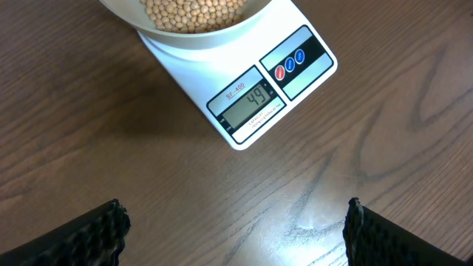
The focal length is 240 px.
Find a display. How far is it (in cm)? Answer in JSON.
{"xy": [255, 99], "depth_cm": 25.3}
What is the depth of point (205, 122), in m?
0.265
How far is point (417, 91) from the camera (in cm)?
28.6
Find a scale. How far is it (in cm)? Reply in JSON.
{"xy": [247, 80], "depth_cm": 25.2}
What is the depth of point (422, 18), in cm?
29.5
